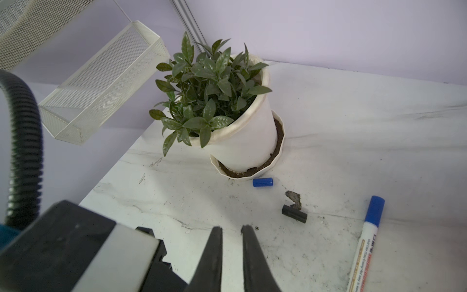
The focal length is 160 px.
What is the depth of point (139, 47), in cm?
48.7
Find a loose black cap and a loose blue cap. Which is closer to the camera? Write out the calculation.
Loose black cap: pixel (294, 213), depth ~ 24.1 cm
Loose blue cap: pixel (263, 182), depth ~ 28.6 cm
Comparison: 24.1 < 28.6
Closer: loose black cap
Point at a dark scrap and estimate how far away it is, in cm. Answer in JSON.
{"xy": [293, 198], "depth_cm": 26.2}
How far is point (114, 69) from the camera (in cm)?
47.0
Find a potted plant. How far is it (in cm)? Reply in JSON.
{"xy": [210, 88], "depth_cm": 19.2}
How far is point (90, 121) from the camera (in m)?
0.394
